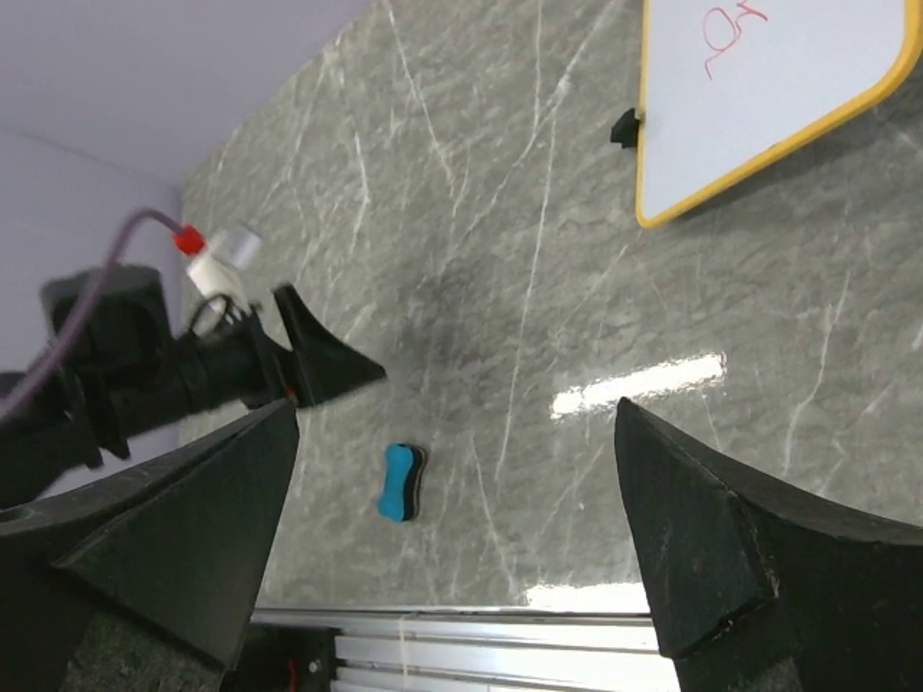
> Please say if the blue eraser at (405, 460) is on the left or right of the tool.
left
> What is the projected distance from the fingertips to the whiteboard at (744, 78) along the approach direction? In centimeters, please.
22.9 centimeters
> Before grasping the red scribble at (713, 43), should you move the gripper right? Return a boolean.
true
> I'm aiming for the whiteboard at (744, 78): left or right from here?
right
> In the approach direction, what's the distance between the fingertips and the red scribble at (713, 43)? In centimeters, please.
27.7 centimeters
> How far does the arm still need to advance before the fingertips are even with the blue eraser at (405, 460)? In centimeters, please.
17.7 centimeters
